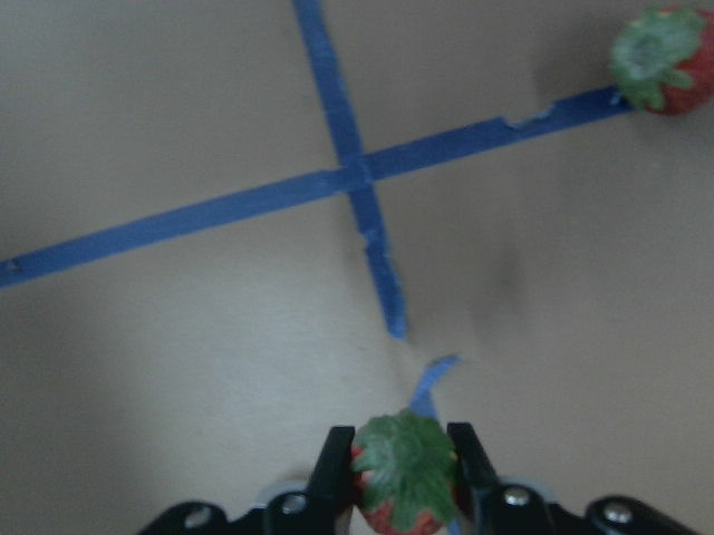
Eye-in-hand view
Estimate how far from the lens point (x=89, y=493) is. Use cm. 21.0
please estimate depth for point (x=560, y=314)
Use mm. 182
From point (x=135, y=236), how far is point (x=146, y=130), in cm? 3.8
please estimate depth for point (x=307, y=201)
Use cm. 18.1
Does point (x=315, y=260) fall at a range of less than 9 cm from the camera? no
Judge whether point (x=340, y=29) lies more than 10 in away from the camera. no
